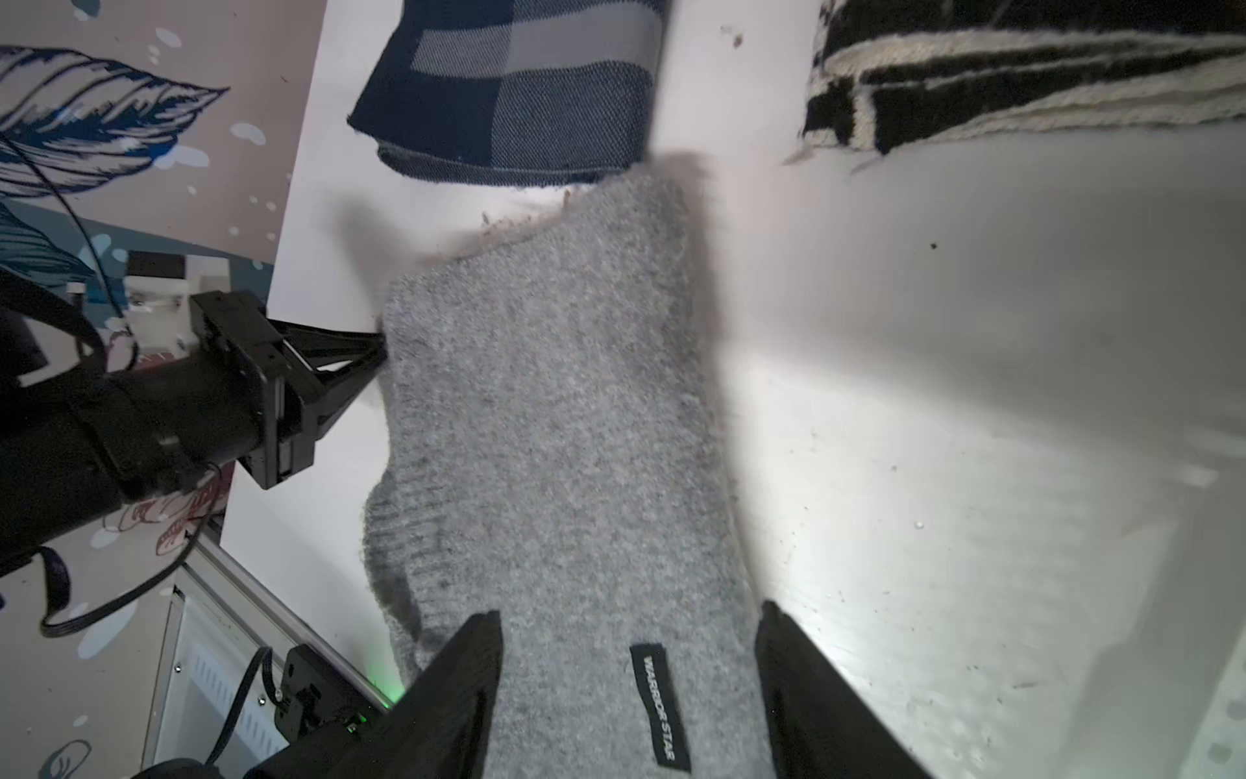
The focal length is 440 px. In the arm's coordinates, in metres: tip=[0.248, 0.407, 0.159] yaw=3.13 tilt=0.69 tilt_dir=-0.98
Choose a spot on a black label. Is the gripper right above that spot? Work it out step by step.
Black label: pixel (651, 667)
Spot straight below the gripper: (742, 517)
Gap right in the image ≈ -0.042 m
Gap up in the image ≈ -0.068 m
Image right, in the arm's axes = (cos(yaw), sin(yaw)) = (cos(3.13), sin(3.13)) = (-1.000, 0.012)
Image up, in the arm's axes = (-sin(yaw), cos(yaw)) = (-0.012, -1.000)
Move = gap right × image right + gap up × image up = -0.042 × (-1.000, 0.012) + (-0.068) × (-0.012, -1.000) = (0.043, 0.067) m
Target = tip + move = (0.248, 0.407) + (0.043, 0.067) = (0.291, 0.474) m
Length of the move = √(0.043² + 0.067²) = 0.080 m
Lined up (within 0.02 m)? 0.080 ≥ 0.02, so no
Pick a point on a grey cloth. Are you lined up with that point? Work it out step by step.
Grey cloth: pixel (547, 504)
Spot straight below the gripper: (742, 517)
Gap right in the image ≈ -0.094 m
Gap up in the image ≈ 0.004 m
Image right, in the arm's axes = (cos(yaw), sin(yaw)) = (cos(3.13), sin(3.13)) = (-1.000, 0.012)
Image up, in the arm's axes = (-sin(yaw), cos(yaw)) = (-0.012, -1.000)
Move = gap right × image right + gap up × image up = -0.094 × (-1.000, 0.012) + 0.004 × (-0.012, -1.000) = (0.094, -0.005) m
Target = tip + move = (0.248, 0.407) + (0.094, -0.005) = (0.342, 0.402) m
Length of the move = √(0.094² + (-0.005)²) = 0.094 m
Lined up (within 0.02 m)? 0.094 ≥ 0.02, so no
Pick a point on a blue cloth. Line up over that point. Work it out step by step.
Blue cloth: pixel (508, 93)
Spot straight below the gripper: (742, 517)
Gap right in the image ≈ -0.140 m
Gap up in the image ≈ 0.242 m
Image right, in the arm's axes = (cos(yaw), sin(yaw)) = (cos(3.13), sin(3.13)) = (-1.000, 0.012)
Image up, in the arm's axes = (-sin(yaw), cos(yaw)) = (-0.012, -1.000)
Move = gap right × image right + gap up × image up = -0.140 × (-1.000, 0.012) + 0.242 × (-0.012, -1.000) = (0.137, -0.244) m
Target = tip + move = (0.248, 0.407) + (0.137, -0.244) = (0.385, 0.163) m
Length of the move = √(0.137² + (-0.244)²) = 0.280 m
Already lined up (within 0.02 m)? 0.280 ≥ 0.02, so no
